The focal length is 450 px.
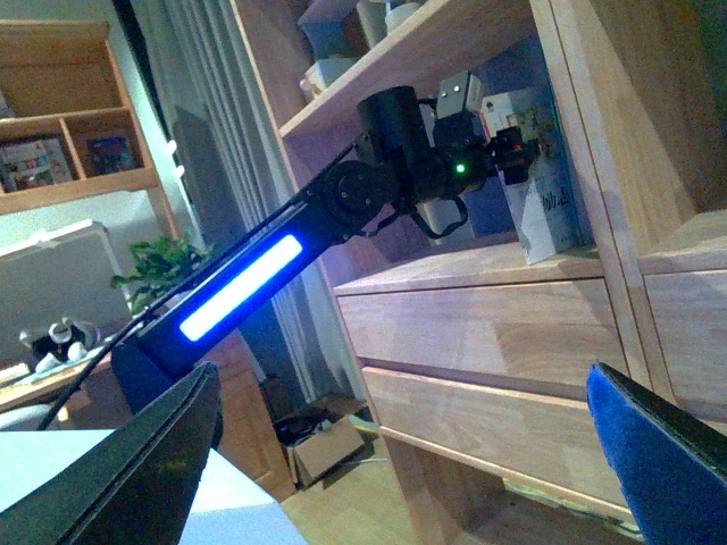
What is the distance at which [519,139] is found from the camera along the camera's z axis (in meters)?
0.511

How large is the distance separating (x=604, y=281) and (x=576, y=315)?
5.5cm

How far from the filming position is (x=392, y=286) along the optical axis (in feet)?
2.506

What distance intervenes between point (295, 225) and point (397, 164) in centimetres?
12.3

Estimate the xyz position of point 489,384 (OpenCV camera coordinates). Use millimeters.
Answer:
(184, 156, 658)

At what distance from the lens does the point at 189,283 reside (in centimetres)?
40.3

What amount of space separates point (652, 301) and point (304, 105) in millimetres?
726

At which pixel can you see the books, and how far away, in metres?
(548, 200), 0.548 metres

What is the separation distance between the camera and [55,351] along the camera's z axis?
5.114 feet

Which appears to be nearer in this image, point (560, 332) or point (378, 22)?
point (560, 332)

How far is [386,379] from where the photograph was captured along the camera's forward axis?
0.863 m

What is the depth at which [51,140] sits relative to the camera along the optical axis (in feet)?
5.416

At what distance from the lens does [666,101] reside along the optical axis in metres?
0.496

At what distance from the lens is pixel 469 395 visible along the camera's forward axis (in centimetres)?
68.9

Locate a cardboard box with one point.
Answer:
(324, 443)

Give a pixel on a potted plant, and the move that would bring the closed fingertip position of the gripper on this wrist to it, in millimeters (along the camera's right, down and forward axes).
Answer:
(159,267), offset (-671, -55, 1369)

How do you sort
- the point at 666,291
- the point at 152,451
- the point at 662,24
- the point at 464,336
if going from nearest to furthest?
the point at 152,451 < the point at 666,291 < the point at 662,24 < the point at 464,336

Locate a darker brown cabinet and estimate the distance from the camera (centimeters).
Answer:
(68, 125), 165.1 centimeters

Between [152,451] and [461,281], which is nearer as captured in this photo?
[152,451]

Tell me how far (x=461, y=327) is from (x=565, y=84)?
35.0 centimetres

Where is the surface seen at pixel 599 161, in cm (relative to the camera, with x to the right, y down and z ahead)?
(22.7, -11.1, 43.2)
